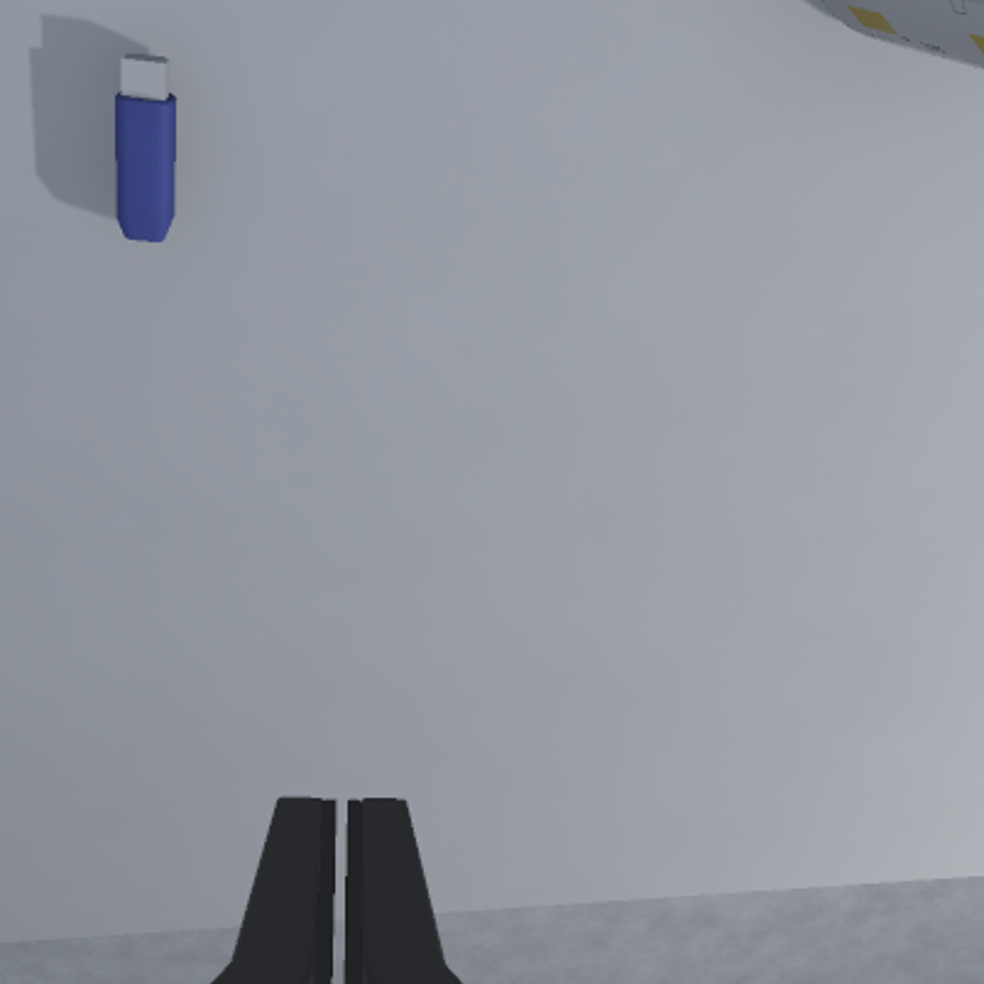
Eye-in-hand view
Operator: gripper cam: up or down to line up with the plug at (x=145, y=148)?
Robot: Move the hand up.
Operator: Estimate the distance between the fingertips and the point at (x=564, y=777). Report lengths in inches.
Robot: 14.6 inches.
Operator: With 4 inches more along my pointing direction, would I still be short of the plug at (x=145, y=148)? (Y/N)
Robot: Y
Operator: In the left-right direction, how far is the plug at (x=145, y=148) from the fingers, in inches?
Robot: It comes to 2.3 inches left.
